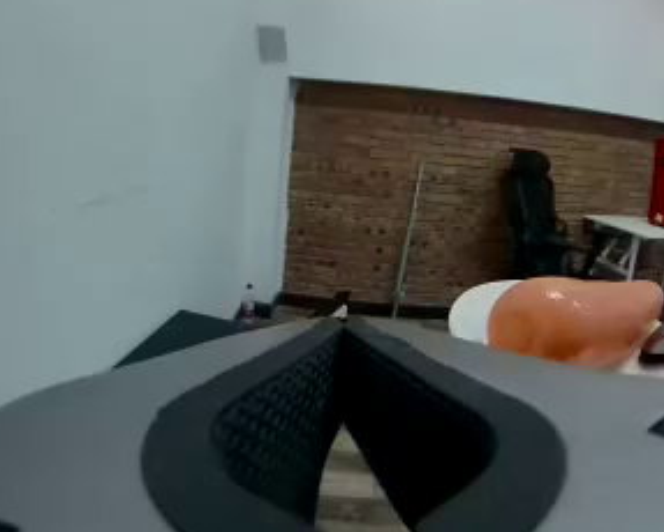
- Distance of point (440, 294) from the lens?
1. 225 centimeters
2. 144 centimeters
3. 59 centimeters
4. 92 centimeters
- 1.
- Tell me the distance from the viewpoint to point (311, 211).
1. 209 centimeters
2. 332 centimeters
3. 526 centimeters
- 1.
- From where this photo was taken, how far away is point (336, 112)?
1. 109 centimeters
2. 188 centimeters
- 2.
- At what distance from the camera does point (109, 163) appear?
1. 69 centimeters
2. 128 centimeters
- 1.
